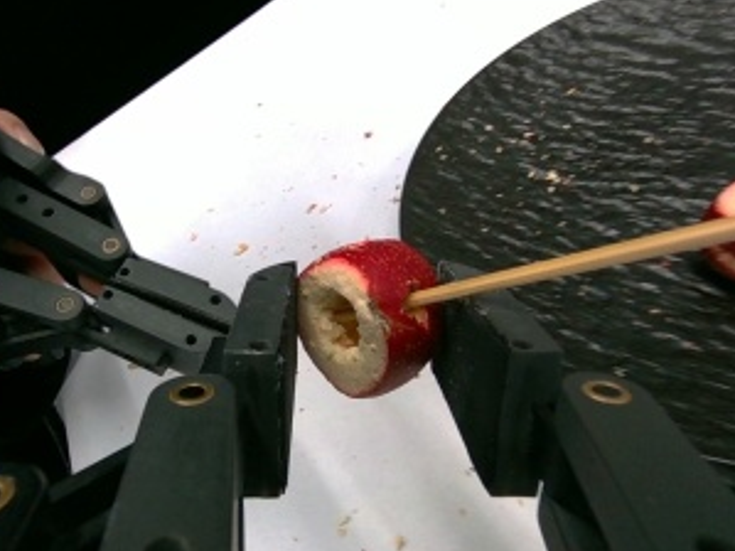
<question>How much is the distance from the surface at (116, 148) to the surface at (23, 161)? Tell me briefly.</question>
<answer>Roughly 11.0 in in a straight line.</answer>
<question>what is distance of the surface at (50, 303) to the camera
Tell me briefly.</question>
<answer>The camera is 5.3 in from the surface at (50, 303).</answer>
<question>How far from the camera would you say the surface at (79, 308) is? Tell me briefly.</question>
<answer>5.3 in, roughly.</answer>
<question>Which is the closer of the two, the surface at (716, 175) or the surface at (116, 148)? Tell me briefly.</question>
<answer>The surface at (716, 175), it seems.</answer>
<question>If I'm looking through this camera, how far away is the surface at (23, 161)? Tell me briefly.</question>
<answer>The camera is 6.1 in from the surface at (23, 161).</answer>
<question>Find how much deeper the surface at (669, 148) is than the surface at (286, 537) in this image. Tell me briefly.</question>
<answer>1.1 in behind.</answer>
